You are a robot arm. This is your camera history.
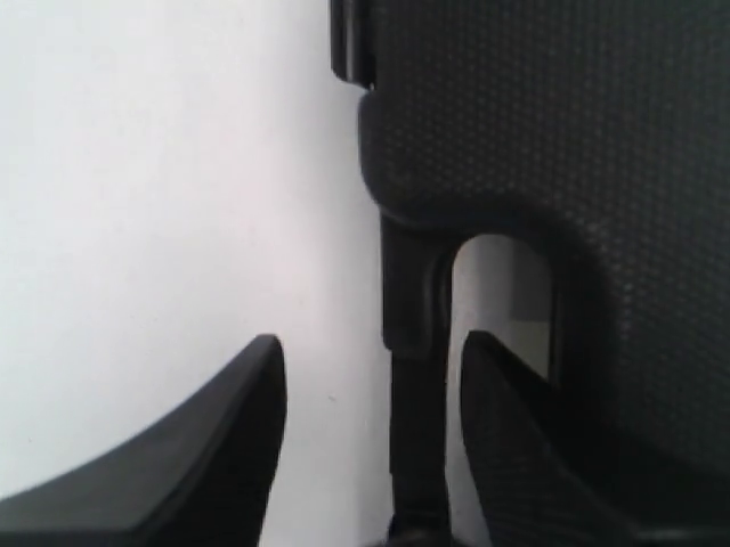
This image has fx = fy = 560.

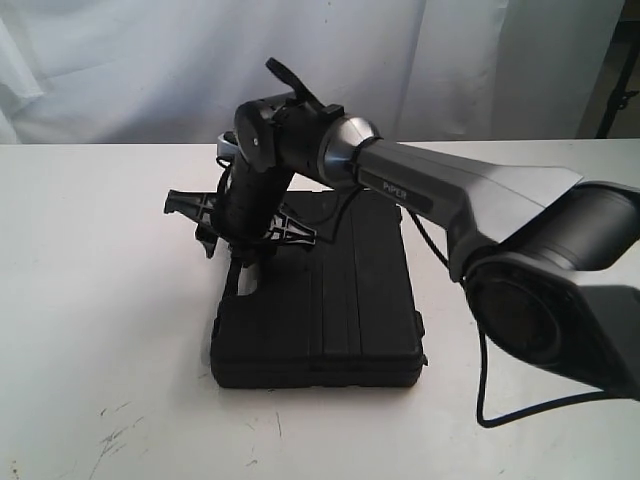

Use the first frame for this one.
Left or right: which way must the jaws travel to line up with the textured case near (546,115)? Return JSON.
{"answer": "right"}
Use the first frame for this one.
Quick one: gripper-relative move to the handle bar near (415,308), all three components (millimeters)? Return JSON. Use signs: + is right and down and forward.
{"right_mm": 9, "down_mm": -23, "forward_mm": 1}
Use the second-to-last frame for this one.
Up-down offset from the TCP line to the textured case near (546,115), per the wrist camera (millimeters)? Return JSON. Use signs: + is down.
{"down_mm": -64}
